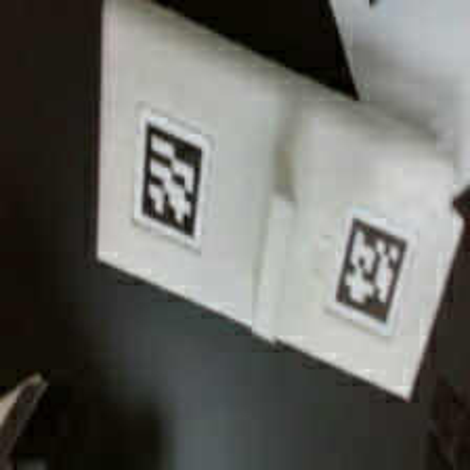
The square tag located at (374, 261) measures 2.5 centimeters across.
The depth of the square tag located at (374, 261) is 12.0 centimeters.
